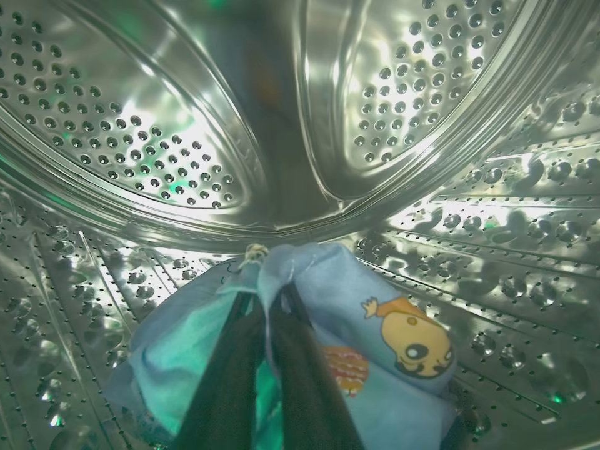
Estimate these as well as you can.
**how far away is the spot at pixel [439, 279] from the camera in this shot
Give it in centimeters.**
Approximately 25.3 centimeters

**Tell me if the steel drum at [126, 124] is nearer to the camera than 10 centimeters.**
No

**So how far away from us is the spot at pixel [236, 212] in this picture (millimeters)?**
Approximately 317 millimeters

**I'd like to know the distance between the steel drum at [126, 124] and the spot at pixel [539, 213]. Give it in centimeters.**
Approximately 33.2 centimeters

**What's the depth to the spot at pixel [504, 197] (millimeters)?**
Approximately 240 millimeters

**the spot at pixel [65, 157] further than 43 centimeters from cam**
No

